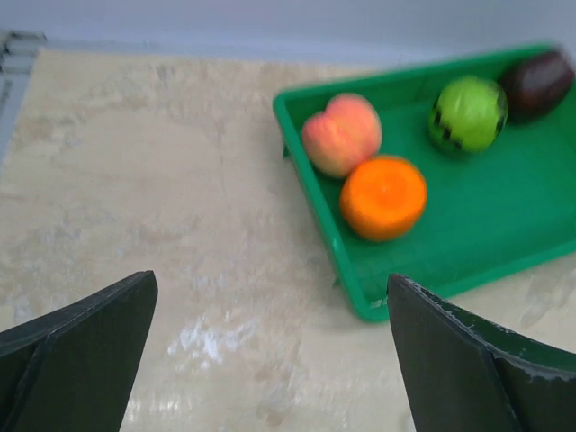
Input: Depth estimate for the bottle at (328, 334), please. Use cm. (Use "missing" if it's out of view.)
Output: missing
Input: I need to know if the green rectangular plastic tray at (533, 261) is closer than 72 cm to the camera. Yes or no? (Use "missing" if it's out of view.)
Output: yes
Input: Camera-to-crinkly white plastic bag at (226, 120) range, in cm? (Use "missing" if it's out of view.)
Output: missing
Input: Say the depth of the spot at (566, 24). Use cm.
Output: 50.1 cm
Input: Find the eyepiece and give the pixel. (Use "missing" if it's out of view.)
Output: missing
